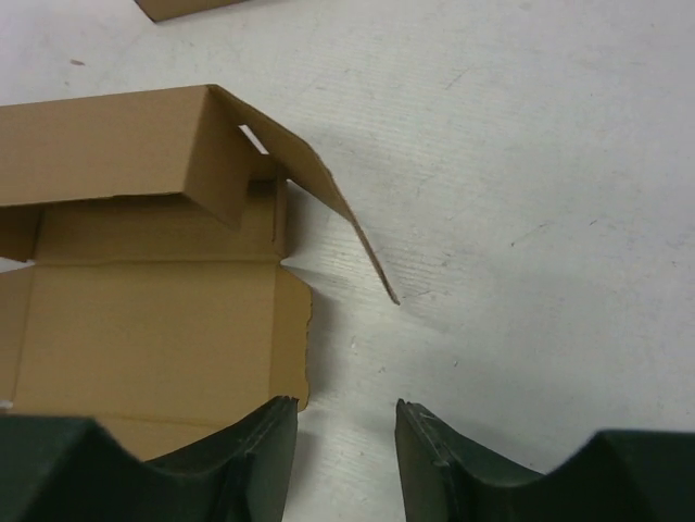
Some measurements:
Q: For this image, determine the depth of point (672, 257).
A) 60 centimeters
B) 102 centimeters
C) 35 centimeters
D) 21 centimeters
A: D
Q: Depth estimate for point (36, 278), please.
A) 27 centimeters
B) 56 centimeters
A: A
Q: Estimate, in the real 3D scene, the distance from the box at pixel (141, 326) to point (36, 278).
A) 9 centimeters
B) 2 centimeters
C) 4 centimeters
A: A
Q: In this image, is the box at pixel (141, 326) over 40 centimeters away from the camera?
A) Yes
B) No
A: B
Q: Can you tell how far point (348, 255) is from the camera?
A) 24 centimeters
B) 42 centimeters
A: A
Q: Point (252, 317) is how far from the camera?
A) 24 centimeters
B) 13 centimeters
C) 44 centimeters
D) 7 centimeters
A: A
Q: Looking at this photo, is point (222, 79) farther from the camera than point (671, 397)?
A) Yes
B) No
A: A
